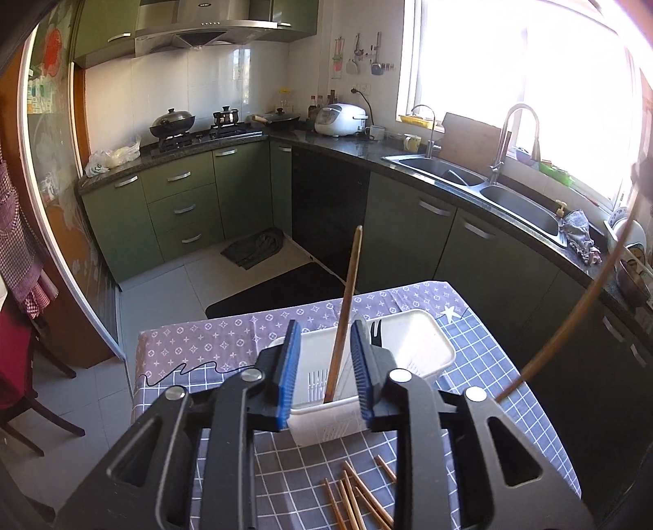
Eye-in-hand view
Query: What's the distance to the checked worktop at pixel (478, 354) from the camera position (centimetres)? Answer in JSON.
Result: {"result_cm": 34.5}
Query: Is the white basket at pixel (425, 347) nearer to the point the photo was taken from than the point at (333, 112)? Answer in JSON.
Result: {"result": true}
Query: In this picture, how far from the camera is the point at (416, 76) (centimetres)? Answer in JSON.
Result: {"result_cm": 114.4}
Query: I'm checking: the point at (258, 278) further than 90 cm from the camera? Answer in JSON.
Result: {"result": true}
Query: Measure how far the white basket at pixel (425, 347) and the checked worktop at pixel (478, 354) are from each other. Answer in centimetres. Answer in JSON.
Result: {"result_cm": 22.9}
